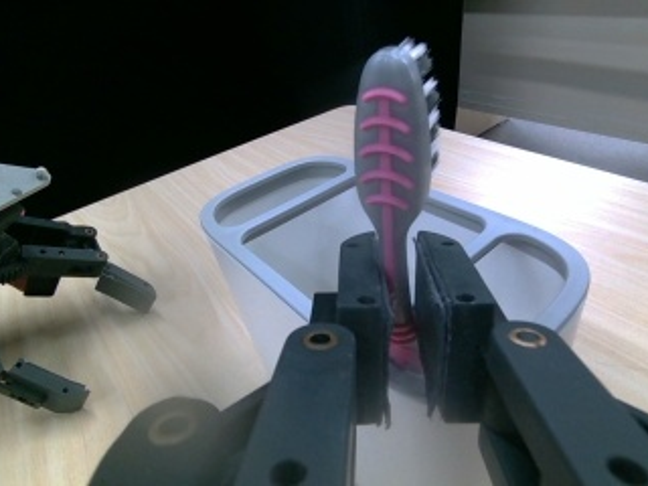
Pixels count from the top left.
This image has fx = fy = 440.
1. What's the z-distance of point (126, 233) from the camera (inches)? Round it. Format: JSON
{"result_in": 17}
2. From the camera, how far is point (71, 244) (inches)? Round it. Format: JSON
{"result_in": 12}
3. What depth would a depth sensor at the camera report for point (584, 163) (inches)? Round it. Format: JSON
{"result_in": 65}
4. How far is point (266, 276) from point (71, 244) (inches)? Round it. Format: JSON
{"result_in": 9}
